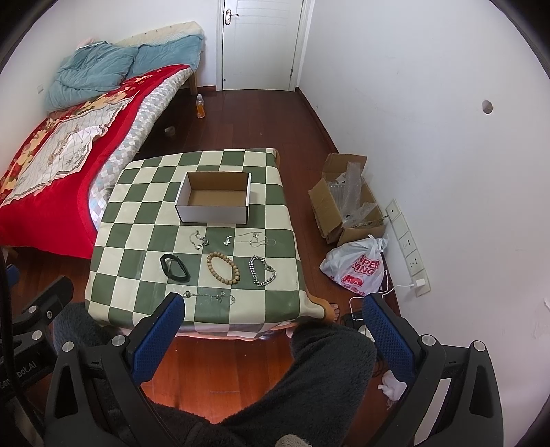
Could you estimate how far the open white cardboard box at (215, 198) is from the camera? (in inches) Leave out the unit. 22.2
Could you estimate how far the brown carton at (347, 199) is from the camera? (in inches) Leave out the unit. 40.6
Estimate how far from the lens the green-checked table at (138, 220) is. (in inches) Leave out the unit. 19.8
